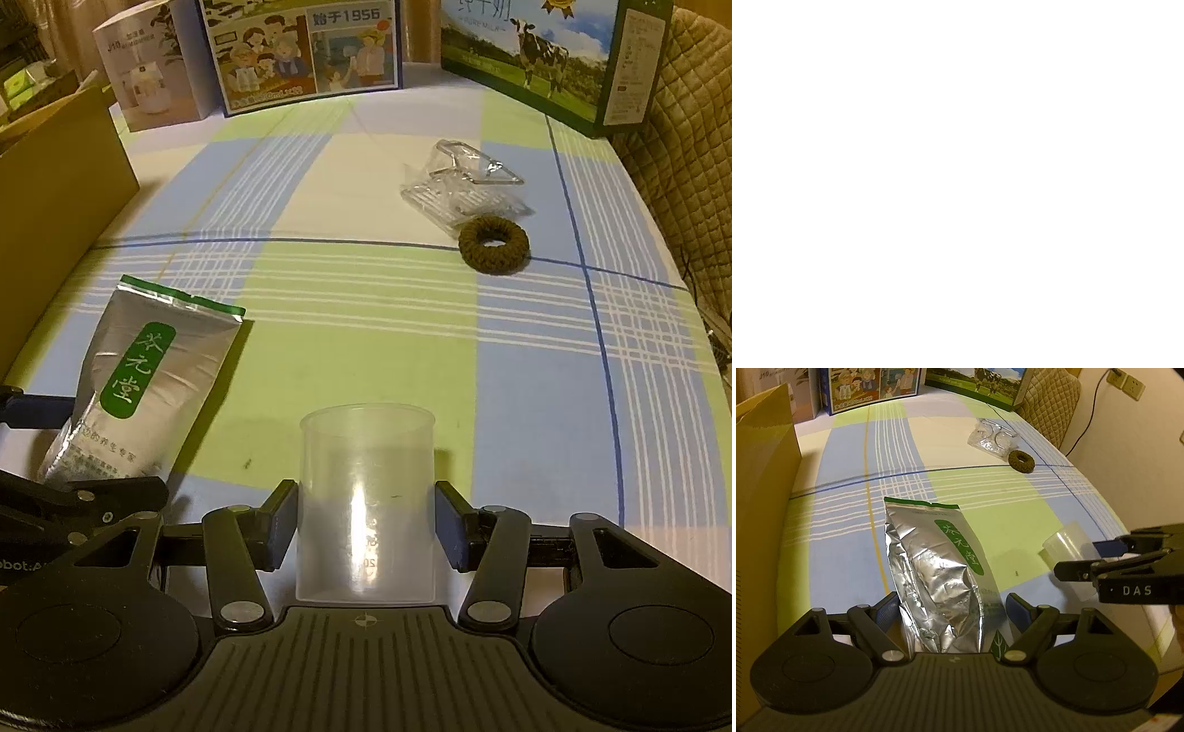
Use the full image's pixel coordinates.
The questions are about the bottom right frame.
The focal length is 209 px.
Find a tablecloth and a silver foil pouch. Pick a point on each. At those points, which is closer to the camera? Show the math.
Tablecloth: pixel (847, 550), depth ≈ 17.9 cm
Silver foil pouch: pixel (932, 569), depth ≈ 13.8 cm
Depths: 13.8 < 17.9
Closer: silver foil pouch
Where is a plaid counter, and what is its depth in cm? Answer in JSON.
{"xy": [1016, 513], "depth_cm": 24.5}
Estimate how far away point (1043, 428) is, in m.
0.72
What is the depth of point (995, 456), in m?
0.31
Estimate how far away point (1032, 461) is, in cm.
30.0
